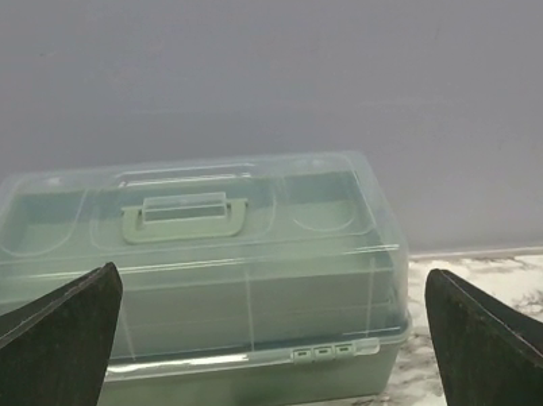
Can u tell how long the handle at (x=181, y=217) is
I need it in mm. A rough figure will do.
115
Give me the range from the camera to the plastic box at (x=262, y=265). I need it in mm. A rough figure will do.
457
